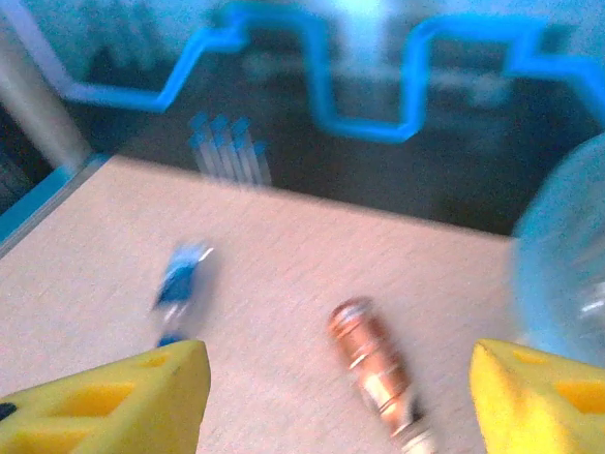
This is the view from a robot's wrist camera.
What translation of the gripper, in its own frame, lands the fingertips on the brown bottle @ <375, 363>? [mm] Right 42mm, down 249mm, forward 230mm.
